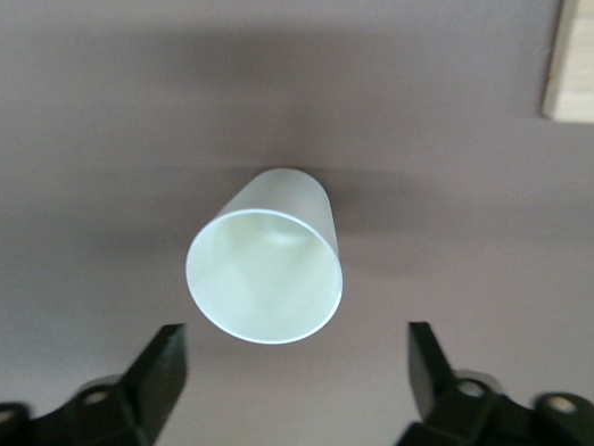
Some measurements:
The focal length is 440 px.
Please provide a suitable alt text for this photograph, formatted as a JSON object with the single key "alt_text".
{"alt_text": "A plain white cup on a grey surface, with dark gripper fingers visible at the lower edge."}
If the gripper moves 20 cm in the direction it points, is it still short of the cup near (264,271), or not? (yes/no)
no
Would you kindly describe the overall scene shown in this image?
A plain, pale surface fills most of the view, with a white, open-mouthed cup near the centre and soft shadows around it. Two black gripper fingers with visible fasteners extend into the lower corners. Part of a light, wood-like object appears at the upper right edge.
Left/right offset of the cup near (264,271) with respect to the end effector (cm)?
left by 2.5
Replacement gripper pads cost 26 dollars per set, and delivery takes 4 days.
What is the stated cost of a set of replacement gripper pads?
26 dollars per set
